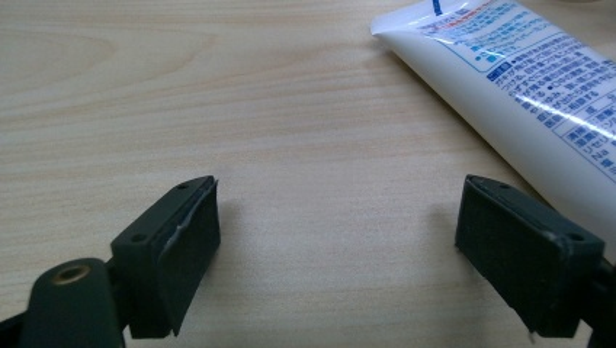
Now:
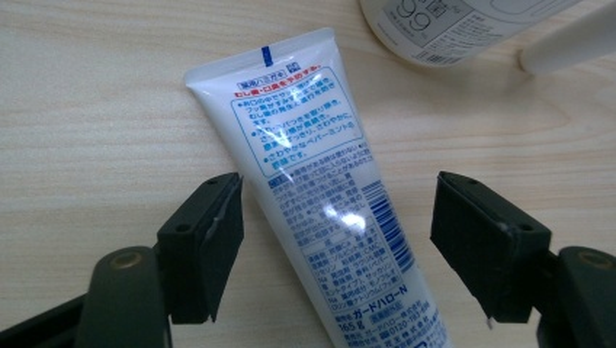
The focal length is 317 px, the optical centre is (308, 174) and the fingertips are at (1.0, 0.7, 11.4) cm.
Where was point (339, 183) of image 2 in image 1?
[572, 60]
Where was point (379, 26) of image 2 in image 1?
out of view
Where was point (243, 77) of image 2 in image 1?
[419, 24]
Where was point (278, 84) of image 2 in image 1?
[455, 22]
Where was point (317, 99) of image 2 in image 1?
[504, 17]
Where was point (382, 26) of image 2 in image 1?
out of view
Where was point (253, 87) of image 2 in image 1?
[432, 27]
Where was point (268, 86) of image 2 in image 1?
[445, 25]
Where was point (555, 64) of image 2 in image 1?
out of view
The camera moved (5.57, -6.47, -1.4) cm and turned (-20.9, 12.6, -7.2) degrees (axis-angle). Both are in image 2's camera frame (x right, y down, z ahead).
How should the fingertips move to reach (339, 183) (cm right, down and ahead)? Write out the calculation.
Match in image 1: (572, 60)
Lens distortion: small
Corrected for the turn = (572, 60) rotated by (20.9, -12.6, 7.2) degrees = (525, -29)
Parallax in y = -29 - 183 = -212 px
Pixels from centre = -29 - 174 = -203 px
Depth = (focal length × move down - pixels from centre × move ahead) / parallax = (317 × (-6.47) - (-203) × (-1.4)) / (-212) = (-2050.99 - 284.2) / (-212) = -2335.19 / (-212) = 11.0 cm
Right of the camera = (x - centre x) × depth / focal length = (339 - 308) × 11.0 / 317 = 1.1 cm
Down from the camera = (y - centre y) × depth / focal length = (183 - 174) × 11.0 / 317 = 0.3 cm
Offset = (right, down, depth) - fingertips = (1.1, 0.3, 11.0) - (1.0, 0.7, 11.4) = (0.1, -0.4, -0.4) cm
Would closing now pinch that exact spot? yes
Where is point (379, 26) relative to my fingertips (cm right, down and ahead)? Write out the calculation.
Match in image 1: out of view, so can't triangulate
Depth ≈ 13.2 cm
Right of the camera = (x - centre x) × depth / focal length = (379 - 308) × 13.2 / 317 = 3.0 cm
Down from the camera = (y - centre y) × depth / focal length = (26 - 174) × 13.2 / 317 = -6.2 cm
Offset = (right, down, depth) - fingertips = (3.0, -6.2, 13.2) - (1.0, 0.7, 11.4) = (2.0, -6.9, 1.8) cm
Would closing now pinch that exact spot? no
